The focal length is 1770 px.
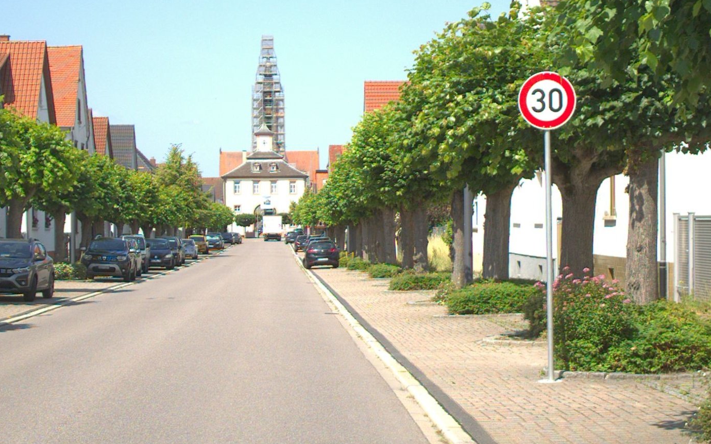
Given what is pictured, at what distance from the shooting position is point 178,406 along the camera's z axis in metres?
16.7

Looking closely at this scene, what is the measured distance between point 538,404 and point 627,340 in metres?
1.75

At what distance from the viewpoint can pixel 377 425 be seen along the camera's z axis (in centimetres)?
1550

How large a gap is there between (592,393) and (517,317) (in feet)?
45.2

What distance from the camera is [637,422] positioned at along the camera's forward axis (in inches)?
595

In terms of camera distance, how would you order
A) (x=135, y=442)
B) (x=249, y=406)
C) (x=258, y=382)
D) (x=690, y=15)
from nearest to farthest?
(x=690, y=15), (x=135, y=442), (x=249, y=406), (x=258, y=382)

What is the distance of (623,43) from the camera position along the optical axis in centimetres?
1264

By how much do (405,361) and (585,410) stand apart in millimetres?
7665

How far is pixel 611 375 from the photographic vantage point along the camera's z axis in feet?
60.9

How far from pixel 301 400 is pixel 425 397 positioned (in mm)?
1459

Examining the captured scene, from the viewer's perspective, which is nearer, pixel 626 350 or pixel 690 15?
pixel 690 15

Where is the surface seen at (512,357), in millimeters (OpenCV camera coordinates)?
(2081, 1782, 23492)

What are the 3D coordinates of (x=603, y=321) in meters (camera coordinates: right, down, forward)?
(2.60, 1.04, 18.60)

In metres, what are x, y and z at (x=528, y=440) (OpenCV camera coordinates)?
(1.39, 1.74, 14.21)

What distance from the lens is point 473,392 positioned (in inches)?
734

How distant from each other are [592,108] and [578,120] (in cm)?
18

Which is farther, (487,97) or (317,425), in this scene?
(487,97)

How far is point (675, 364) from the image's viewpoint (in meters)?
18.6

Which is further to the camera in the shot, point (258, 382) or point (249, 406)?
point (258, 382)

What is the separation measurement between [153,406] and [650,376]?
5.31 m

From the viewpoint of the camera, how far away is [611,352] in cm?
1853

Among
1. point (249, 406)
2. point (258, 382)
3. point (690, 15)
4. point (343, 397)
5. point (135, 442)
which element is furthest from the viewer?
point (258, 382)

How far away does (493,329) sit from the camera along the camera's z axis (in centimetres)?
3017
